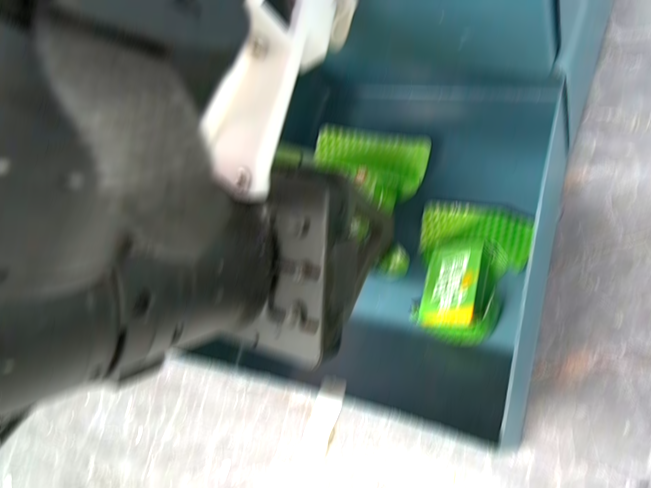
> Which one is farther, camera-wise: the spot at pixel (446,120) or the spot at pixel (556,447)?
spot at pixel (446,120)
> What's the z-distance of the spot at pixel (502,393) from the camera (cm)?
23.0
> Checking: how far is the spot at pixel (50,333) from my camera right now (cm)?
13.9
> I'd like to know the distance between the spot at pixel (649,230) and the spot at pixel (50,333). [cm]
25.3
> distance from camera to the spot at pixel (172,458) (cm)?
32.0
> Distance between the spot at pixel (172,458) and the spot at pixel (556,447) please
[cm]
23.1
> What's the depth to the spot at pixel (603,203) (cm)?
24.0
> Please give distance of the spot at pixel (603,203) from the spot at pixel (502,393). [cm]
11.4
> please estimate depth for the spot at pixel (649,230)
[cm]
22.2
